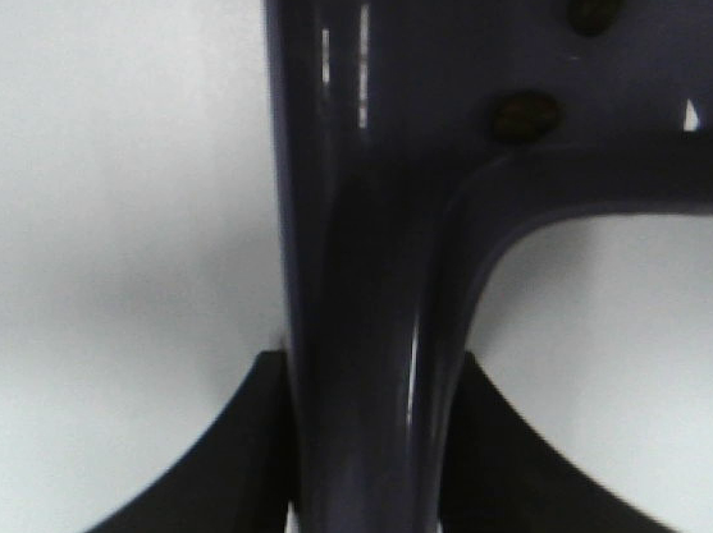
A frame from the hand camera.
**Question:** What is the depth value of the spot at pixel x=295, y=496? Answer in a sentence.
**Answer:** The distance from the camera to the spot at pixel x=295, y=496 comes out to 11.6 centimeters.

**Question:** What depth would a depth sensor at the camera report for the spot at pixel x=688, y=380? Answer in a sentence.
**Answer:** The estimated depth of the spot at pixel x=688, y=380 from the camera is 13.4 centimeters.

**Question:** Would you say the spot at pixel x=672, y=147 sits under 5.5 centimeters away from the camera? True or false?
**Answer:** False.

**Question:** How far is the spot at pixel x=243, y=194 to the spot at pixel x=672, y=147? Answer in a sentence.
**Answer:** A string stretched from the spot at pixel x=243, y=194 to the spot at pixel x=672, y=147 would measure 8.0 centimeters.

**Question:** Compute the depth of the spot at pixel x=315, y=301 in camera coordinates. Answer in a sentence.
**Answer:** The spot at pixel x=315, y=301 is at a depth of 12.5 centimeters.

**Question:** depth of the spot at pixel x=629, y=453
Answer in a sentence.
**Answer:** Along the camera's viewing axis, the spot at pixel x=629, y=453 is 14.3 centimeters out.

